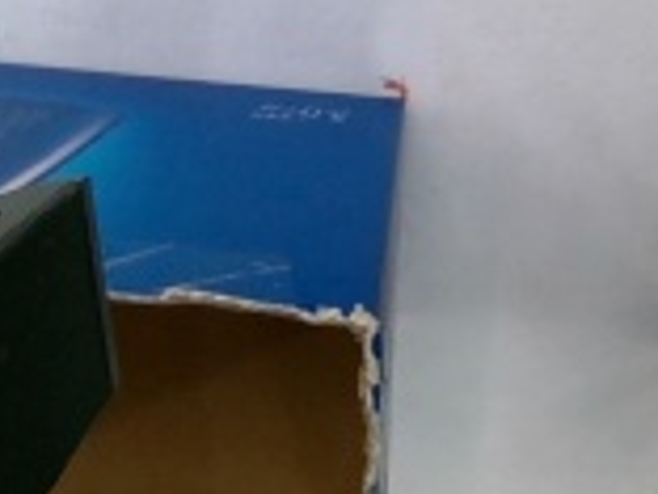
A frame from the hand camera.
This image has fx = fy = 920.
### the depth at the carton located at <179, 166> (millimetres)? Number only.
276

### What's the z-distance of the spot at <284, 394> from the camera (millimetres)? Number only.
328

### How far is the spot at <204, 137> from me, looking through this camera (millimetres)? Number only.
299

